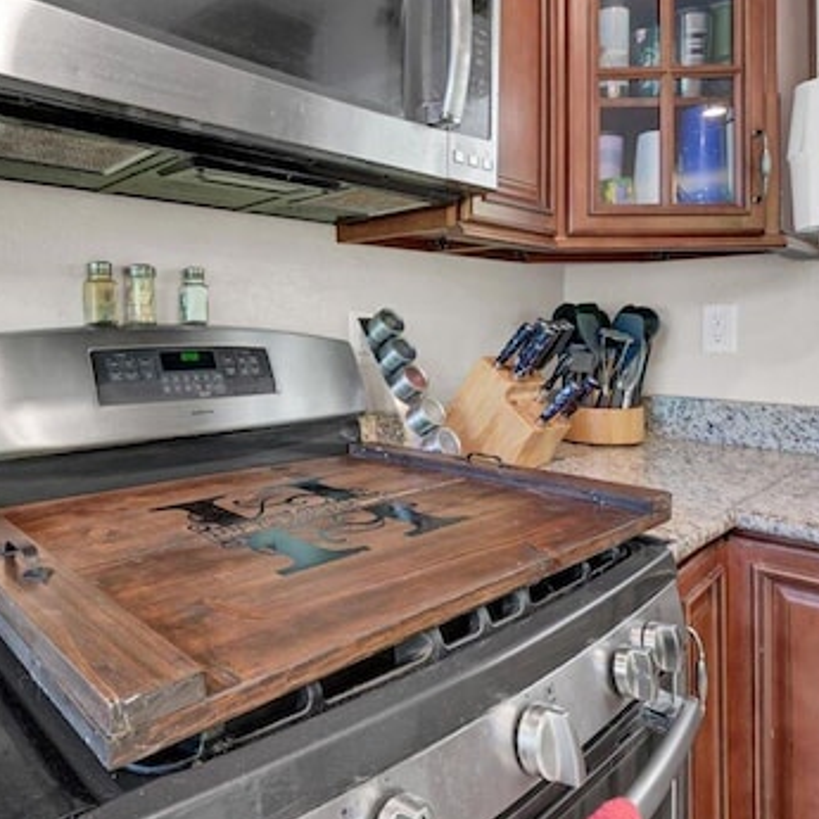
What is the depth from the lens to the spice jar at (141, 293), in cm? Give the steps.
Edges: (140, 262), (140, 324)
Real span parallel to the image plane ~ 9.8 cm
Span in pixels = 324 - 262 = 62 px
Focal length ~ 690 px
Distance from the camera = focal length * real span / span in pixels = 690 * 9.8 / 62 = 109.1 cm
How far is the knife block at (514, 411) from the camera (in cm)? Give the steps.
Edges: (453, 394), (562, 441)
Real span parallel to the image plane ~ 24.4 cm
Span in pixels = sqrt((562 - 453)**2 + (441 - 394)**2) = 119 px
Distance from the camera = focal length * real span / span in pixels = 690 * 24.4 / 119 = 141.5 cm
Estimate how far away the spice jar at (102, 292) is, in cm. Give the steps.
Edges: (100, 260), (99, 325)
Real span parallel to the image plane ~ 10.2 cm
Span in pixels = sqrt((100 - 99)**2 + (325 - 260)**2) = 65 px
Distance from the camera = focal length * real span / span in pixels = 690 * 10.2 / 65 = 108.3 cm
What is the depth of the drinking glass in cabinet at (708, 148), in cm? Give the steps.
Edges: (704, 104), (706, 204)
Real span parallel to the image plane ~ 21.3 cm
Span in pixels = sqrt((706 - 704)**2 + (204 - 104)**2) = 100 px
Distance from the camera = focal length * real span / span in pixels = 690 * 21.3 / 100 = 147.0 cm
